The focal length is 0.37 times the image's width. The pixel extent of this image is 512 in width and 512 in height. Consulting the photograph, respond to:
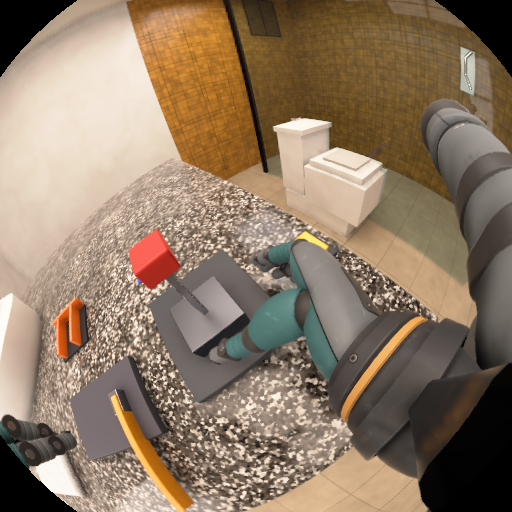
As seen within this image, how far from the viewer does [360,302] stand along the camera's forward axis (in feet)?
0.260

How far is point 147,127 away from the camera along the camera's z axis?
131.0 centimetres

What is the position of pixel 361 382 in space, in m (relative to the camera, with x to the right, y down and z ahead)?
(0.036, 0.043, 0.047)

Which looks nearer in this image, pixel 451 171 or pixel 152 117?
pixel 451 171

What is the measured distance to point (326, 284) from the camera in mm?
90

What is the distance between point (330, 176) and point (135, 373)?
1286mm

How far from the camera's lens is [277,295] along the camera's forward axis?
106 millimetres

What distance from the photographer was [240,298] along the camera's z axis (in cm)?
22.4

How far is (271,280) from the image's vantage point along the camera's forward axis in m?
0.253

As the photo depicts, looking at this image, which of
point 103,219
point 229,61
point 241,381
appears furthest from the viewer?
point 229,61

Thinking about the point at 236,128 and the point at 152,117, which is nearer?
the point at 152,117

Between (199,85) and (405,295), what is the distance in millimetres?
2286

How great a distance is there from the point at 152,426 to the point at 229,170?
246.5 centimetres

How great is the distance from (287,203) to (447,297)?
62.95 inches

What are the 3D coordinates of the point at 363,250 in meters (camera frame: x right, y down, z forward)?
(0.797, -0.041, 1.239)

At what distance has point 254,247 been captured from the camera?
0.970 ft

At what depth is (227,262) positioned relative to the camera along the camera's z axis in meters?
0.263

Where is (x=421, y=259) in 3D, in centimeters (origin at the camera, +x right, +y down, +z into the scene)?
(129.0, 2.7, 106.7)

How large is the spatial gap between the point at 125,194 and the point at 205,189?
1.457 ft

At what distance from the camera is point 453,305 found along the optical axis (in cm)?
77.5

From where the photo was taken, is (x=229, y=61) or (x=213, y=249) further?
(x=229, y=61)

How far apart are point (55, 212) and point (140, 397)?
214.1 cm

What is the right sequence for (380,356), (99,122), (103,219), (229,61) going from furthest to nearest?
(229,61) > (99,122) > (103,219) > (380,356)
